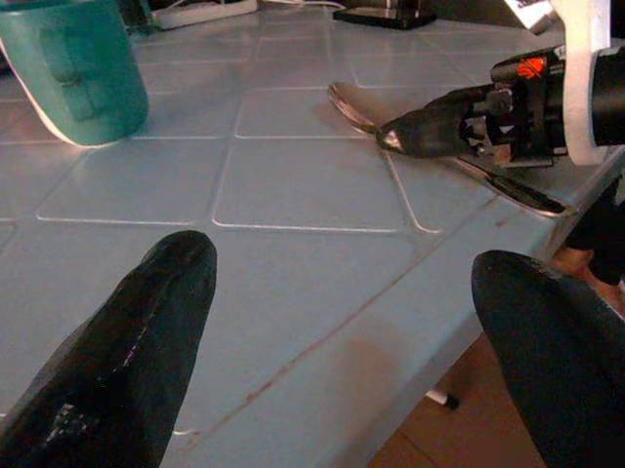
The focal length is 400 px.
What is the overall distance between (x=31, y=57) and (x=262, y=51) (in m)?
0.309

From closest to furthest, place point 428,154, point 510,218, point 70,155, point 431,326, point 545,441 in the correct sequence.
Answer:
point 545,441 → point 431,326 → point 510,218 → point 428,154 → point 70,155

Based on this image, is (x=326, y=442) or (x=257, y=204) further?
(x=257, y=204)

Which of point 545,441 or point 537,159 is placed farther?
point 537,159

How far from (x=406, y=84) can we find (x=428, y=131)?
0.162 meters

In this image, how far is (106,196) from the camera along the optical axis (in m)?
0.248

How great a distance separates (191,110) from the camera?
35.3 centimetres

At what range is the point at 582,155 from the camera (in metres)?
0.202

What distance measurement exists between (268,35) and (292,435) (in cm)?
58.4

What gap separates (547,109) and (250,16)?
0.652m

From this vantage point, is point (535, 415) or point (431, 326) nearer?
point (535, 415)

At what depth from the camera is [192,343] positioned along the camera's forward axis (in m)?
0.085

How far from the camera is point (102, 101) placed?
0.910ft

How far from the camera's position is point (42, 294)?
0.183 metres

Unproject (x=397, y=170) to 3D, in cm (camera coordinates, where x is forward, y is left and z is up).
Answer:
(25.2, -5.3, 4.1)

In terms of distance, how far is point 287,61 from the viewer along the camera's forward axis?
462 millimetres

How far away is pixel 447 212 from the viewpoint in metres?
0.217

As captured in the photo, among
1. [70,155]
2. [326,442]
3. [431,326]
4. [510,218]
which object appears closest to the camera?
[326,442]

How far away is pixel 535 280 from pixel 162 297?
7.3 centimetres

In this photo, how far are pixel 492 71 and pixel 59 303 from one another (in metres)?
0.248

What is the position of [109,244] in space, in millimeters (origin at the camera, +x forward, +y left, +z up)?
(210, 109, -5)

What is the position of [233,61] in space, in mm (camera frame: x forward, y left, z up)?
(476, 97, 208)

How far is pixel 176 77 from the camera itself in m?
0.439
